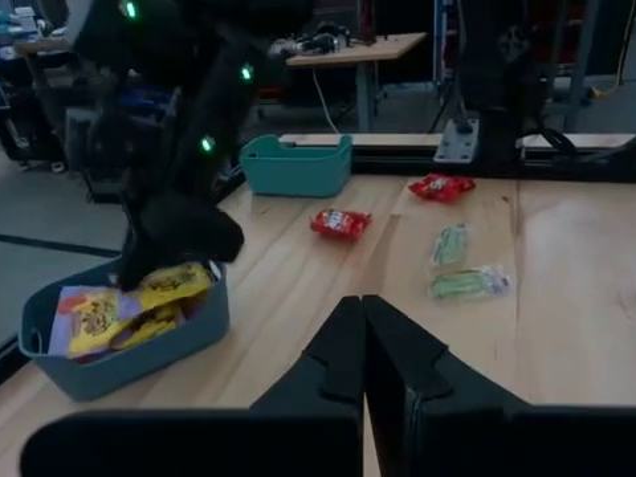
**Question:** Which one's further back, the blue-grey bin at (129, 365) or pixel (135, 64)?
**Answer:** the blue-grey bin at (129, 365)

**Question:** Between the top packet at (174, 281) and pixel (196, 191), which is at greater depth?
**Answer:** the top packet at (174, 281)

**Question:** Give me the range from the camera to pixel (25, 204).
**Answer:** 302.6 cm

